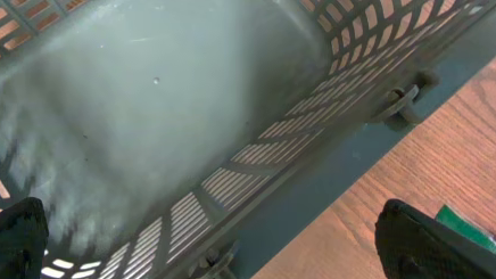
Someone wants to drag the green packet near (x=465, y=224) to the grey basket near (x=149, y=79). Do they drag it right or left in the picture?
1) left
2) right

1

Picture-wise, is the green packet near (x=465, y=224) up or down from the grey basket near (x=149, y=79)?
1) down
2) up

1

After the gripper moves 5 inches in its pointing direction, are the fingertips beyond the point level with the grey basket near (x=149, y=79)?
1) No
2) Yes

1

